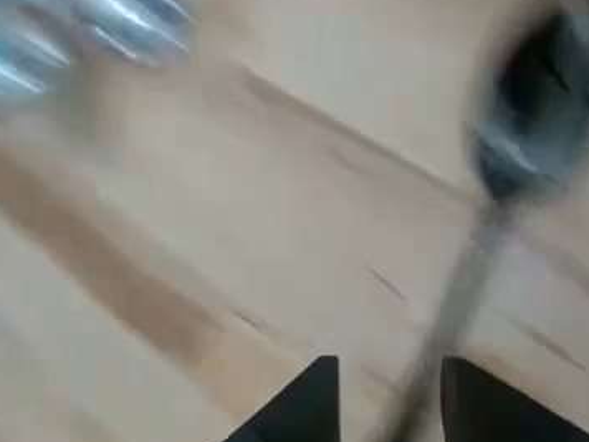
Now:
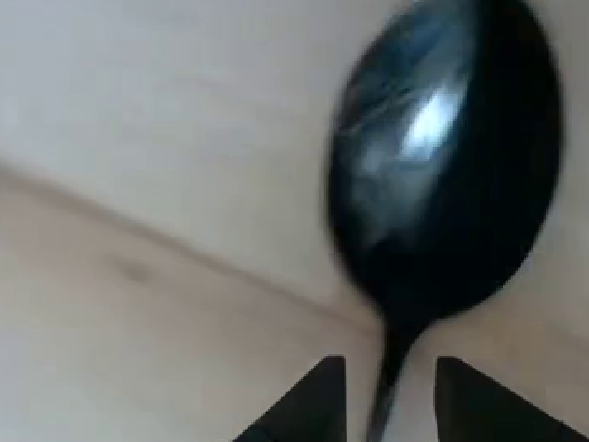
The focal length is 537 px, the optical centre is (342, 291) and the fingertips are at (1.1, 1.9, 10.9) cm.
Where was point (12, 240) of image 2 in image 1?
[274, 141]
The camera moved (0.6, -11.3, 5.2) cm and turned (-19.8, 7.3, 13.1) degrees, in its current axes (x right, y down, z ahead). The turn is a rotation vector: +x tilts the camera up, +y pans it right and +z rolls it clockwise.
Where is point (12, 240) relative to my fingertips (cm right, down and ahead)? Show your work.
Same point in image 1: (274, 141)
Lens distortion: small
Without the rotation = (274, 141) rotated by (19.8, -7.3, -13.1) degrees = (120, -64)
Parallax in y = -64 − 240 = -304 px
Pixels from centre = -64 − 291 = -355 px
Depth = (focal length × move down − pixels from centre × move ahead) / parallax = (537 × (-11.3) − (-355) × 5.2) / (-304) = (-6068.1 − (-1846)) / (-304) = -4222.1 / (-304) = 13.9 cm
Right of the camera ≈ -8.7 cm
Down from the camera ≈ -1.3 cm
From the fingertips = (right, down, depth) − fingertips = (-8.7, -1.3, 13.9) − (1.1, 1.9, 10.9) = (-9.8, -3.2, 3.0) cm
Is that point where the fingertips would close? no
